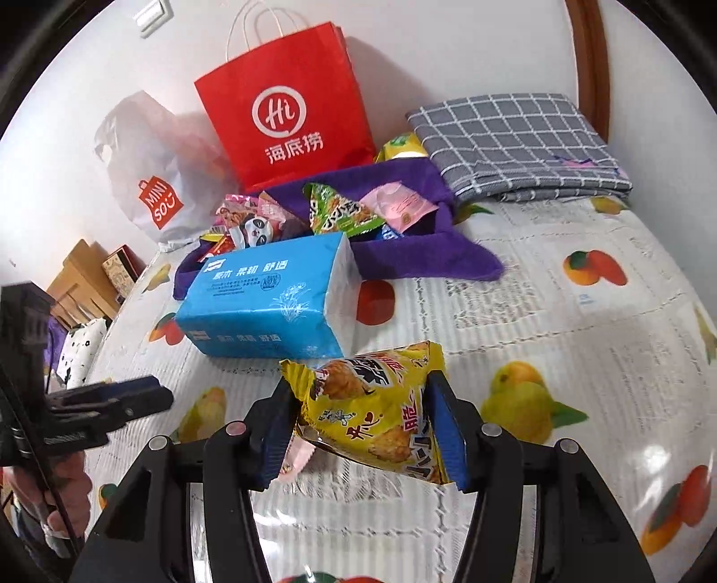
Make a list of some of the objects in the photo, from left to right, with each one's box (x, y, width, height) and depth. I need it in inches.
purple cloth basket: [173, 239, 41, 61]; 11.6 in
blue tissue pack: [175, 233, 186, 126]; 7.0 in
red paper bag: [195, 23, 180, 168]; 12.2 in
pink candy wrapper: [216, 192, 92, 57]; 11.2 in
purple cloth basket: [267, 157, 236, 123]; 8.7 in
pink snack bag: [360, 182, 78, 51]; 10.1 in
gray checkered cloth: [406, 93, 226, 108]; 12.3 in

